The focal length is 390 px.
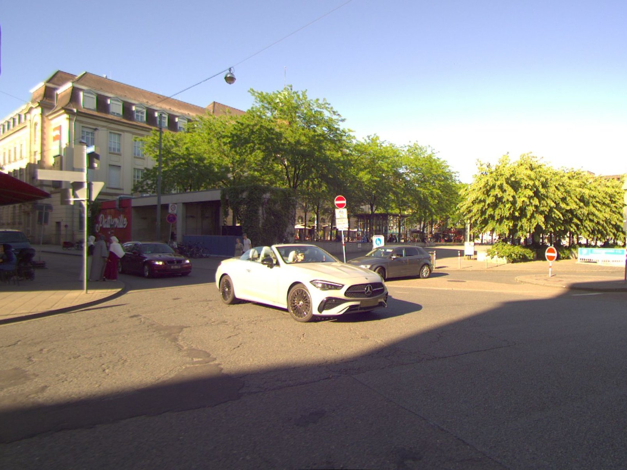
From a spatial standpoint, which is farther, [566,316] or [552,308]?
[552,308]

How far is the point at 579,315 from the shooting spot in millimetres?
7375

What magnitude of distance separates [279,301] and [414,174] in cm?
4569

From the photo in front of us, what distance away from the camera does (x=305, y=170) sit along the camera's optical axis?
29.8 meters

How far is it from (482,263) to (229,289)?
58.3 feet

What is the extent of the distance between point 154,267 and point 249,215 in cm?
1127

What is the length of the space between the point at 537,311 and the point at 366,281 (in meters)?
3.89

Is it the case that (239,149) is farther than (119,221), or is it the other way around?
(119,221)

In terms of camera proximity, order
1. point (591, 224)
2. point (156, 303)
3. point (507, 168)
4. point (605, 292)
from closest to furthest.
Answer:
point (156, 303)
point (605, 292)
point (507, 168)
point (591, 224)

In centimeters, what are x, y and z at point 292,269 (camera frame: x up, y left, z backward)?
(-62, 38, -720)

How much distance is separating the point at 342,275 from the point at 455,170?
5394 cm

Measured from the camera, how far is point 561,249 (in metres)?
30.7

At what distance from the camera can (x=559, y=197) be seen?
2964 centimetres

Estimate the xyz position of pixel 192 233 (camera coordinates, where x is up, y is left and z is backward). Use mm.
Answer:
(144, 10441, -34327)

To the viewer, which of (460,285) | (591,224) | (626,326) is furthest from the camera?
(591,224)

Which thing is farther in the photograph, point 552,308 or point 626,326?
point 552,308

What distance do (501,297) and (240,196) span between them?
2089cm

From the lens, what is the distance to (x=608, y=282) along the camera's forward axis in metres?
12.9

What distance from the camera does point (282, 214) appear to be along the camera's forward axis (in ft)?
94.8

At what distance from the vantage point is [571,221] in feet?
104

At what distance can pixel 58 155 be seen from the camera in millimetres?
54193

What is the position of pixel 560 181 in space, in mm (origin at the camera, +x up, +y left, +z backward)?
(4199, -20012, -30046)

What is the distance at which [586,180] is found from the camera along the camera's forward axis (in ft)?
105
